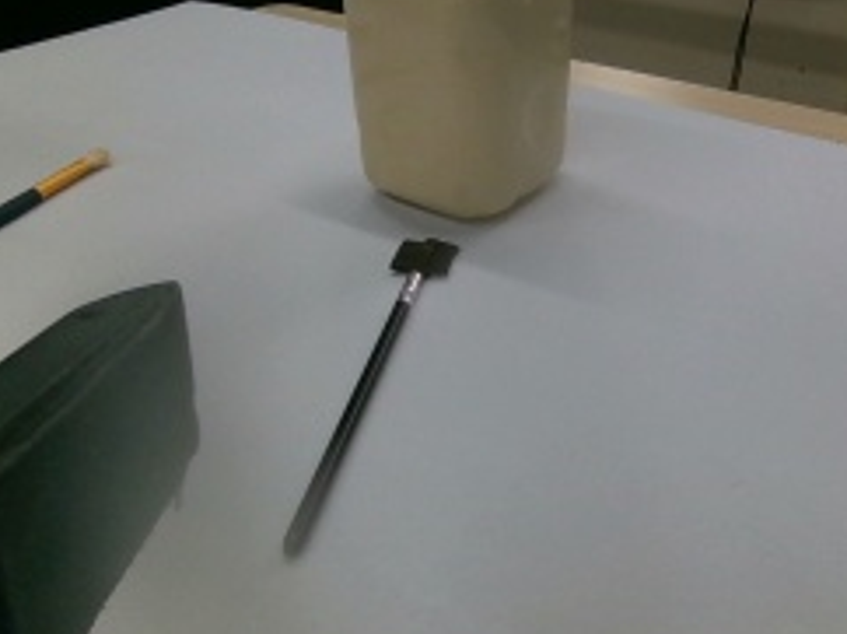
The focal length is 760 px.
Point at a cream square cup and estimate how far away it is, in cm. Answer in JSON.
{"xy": [460, 75], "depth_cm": 30.9}
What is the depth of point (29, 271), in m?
0.326
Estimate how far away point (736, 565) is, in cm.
20.0
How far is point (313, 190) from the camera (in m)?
0.386
